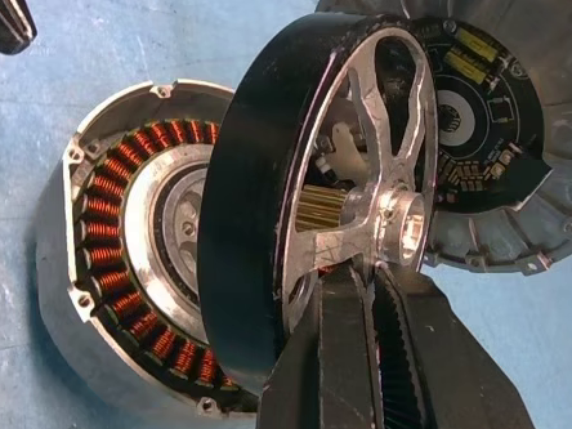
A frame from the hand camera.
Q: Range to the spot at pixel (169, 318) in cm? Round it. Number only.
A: 12
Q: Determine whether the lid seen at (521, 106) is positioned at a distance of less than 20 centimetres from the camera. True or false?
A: true
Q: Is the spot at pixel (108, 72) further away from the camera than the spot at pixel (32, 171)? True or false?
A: true
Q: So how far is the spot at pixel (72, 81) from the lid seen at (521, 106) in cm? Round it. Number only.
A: 13
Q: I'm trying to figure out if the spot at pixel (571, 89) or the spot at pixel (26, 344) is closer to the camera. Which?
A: spot at pixel (571, 89)
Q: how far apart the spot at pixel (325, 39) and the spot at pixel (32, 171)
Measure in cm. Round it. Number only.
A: 10
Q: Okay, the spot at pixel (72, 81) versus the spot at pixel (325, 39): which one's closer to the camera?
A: spot at pixel (325, 39)
